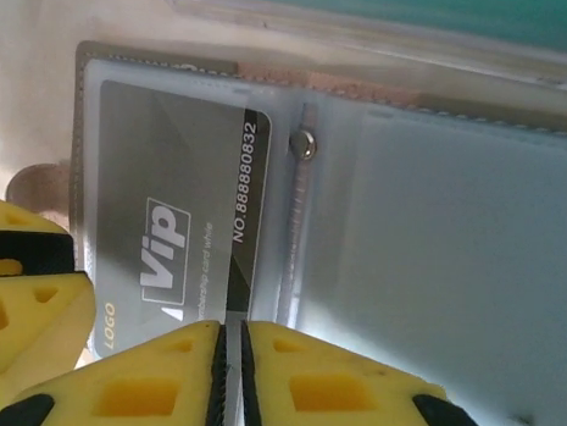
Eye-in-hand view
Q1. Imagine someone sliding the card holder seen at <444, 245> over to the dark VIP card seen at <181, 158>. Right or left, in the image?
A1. left

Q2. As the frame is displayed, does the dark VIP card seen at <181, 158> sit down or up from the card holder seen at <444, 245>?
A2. up

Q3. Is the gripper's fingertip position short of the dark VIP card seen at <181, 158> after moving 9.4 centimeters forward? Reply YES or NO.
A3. NO

